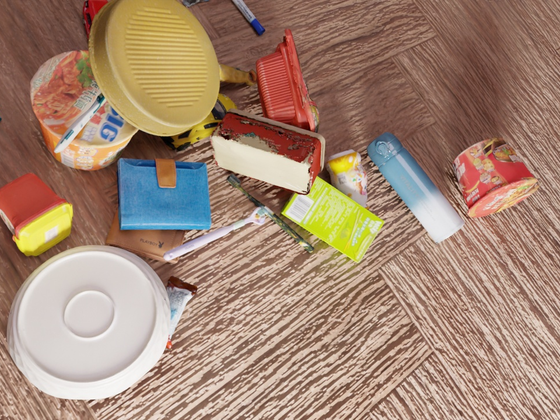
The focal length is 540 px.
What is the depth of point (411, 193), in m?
0.942
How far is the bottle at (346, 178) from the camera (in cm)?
93.0
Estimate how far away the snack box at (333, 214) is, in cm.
89.2
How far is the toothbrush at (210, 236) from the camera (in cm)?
81.2
